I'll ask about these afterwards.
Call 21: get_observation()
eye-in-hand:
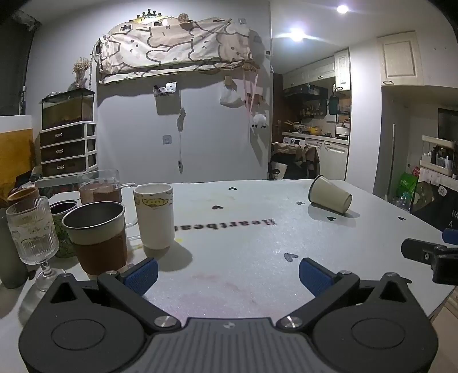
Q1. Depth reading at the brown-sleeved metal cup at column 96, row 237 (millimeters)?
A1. 198 mm.

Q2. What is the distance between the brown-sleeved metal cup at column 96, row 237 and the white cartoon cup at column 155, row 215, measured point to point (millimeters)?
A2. 123 mm.

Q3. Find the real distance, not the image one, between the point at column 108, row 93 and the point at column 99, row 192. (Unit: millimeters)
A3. 1155 mm.

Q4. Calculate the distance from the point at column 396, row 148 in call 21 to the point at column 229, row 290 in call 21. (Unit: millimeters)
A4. 2164 mm.

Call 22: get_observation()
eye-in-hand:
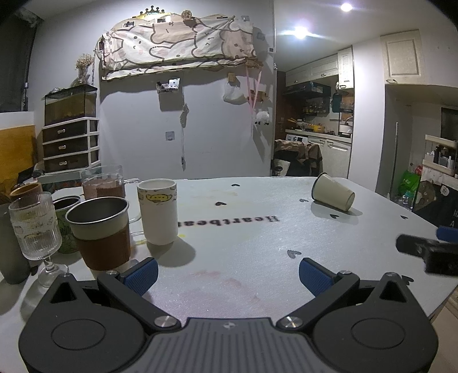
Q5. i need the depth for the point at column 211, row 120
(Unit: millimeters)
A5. 1258 mm.

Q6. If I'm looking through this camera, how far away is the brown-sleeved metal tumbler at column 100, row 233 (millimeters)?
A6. 202 mm.

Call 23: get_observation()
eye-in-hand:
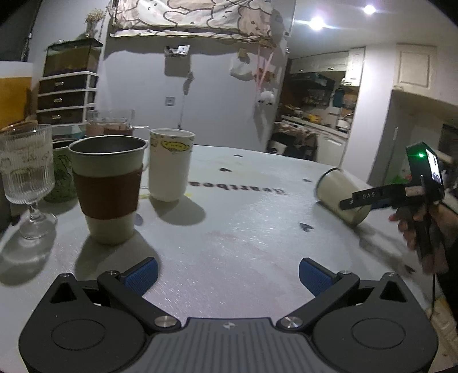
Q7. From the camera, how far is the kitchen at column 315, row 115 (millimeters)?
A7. 3070 mm.

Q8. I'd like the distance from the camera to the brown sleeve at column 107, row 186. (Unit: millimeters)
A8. 170 mm.

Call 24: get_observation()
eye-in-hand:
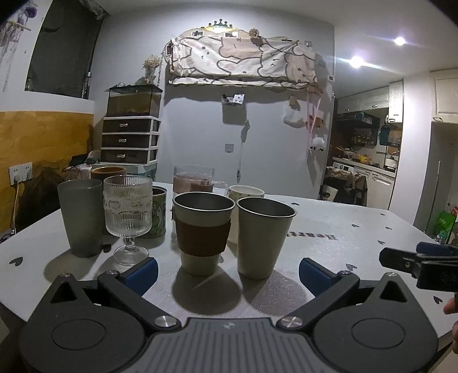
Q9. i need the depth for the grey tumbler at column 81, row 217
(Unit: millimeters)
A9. 264 mm.

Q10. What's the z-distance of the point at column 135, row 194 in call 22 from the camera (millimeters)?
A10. 583 mm.

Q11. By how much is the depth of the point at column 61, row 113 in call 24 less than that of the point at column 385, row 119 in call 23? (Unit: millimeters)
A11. 486 mm.

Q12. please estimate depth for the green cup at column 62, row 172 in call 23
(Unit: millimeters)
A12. 239 mm.

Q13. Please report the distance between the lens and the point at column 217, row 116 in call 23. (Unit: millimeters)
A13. 1240 mm.

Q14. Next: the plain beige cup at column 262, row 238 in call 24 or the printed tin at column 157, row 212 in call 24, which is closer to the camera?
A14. The plain beige cup.

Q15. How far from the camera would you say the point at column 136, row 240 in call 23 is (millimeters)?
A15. 228 mm.

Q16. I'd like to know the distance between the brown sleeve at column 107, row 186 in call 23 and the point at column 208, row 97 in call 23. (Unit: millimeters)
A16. 1198 mm.

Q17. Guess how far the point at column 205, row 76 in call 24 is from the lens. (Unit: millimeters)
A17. 1160 mm.

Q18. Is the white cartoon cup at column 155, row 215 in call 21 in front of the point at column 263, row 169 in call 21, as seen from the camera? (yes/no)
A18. Yes.

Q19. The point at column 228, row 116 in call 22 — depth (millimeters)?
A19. 1263 mm.

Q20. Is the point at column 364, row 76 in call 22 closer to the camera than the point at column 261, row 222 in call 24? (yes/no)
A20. No.

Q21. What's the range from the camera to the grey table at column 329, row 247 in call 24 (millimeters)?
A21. 428 mm.

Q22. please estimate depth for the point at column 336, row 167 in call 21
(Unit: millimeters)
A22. 2174 mm.

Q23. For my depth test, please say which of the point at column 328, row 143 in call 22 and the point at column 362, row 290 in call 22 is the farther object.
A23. The point at column 328, row 143 in call 22.

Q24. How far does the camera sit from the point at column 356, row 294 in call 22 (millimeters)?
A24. 81 mm.

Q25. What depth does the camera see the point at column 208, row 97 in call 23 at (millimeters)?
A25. 1172 mm.

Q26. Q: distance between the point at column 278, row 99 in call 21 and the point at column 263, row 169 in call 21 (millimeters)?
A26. 2547 mm.

